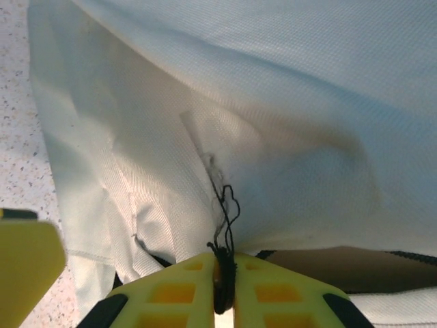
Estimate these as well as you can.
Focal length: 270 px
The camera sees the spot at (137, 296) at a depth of 2.5 inches.
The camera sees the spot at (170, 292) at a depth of 2.9 inches.
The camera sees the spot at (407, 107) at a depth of 3.9 inches.
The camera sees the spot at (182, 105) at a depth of 5.1 inches.
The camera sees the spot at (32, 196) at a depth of 9.1 inches.
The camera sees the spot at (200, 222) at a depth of 4.9 inches.
